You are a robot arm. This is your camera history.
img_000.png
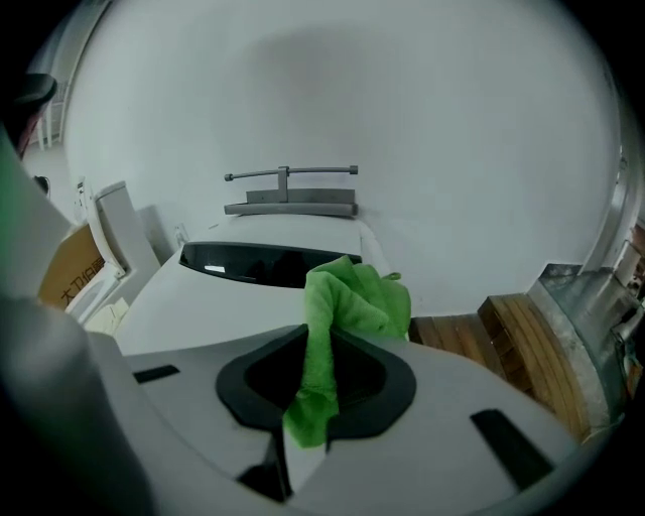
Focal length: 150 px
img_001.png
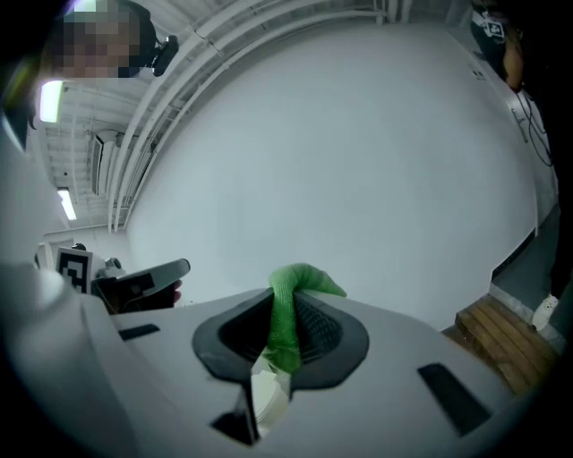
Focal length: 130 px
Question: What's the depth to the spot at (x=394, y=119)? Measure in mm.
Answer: 491

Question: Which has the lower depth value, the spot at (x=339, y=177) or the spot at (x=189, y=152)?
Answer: spot at (x=339, y=177)

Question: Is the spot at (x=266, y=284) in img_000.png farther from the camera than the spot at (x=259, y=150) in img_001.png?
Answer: No.

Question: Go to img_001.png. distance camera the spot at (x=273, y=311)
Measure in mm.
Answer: 92

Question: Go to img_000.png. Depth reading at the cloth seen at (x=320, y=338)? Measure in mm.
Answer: 94

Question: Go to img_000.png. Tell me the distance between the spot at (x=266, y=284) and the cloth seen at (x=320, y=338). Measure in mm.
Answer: 101

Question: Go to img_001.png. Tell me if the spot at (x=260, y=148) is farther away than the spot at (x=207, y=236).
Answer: No.

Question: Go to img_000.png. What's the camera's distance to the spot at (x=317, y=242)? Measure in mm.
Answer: 201

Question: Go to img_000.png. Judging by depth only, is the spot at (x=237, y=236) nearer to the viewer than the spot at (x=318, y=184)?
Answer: Yes.

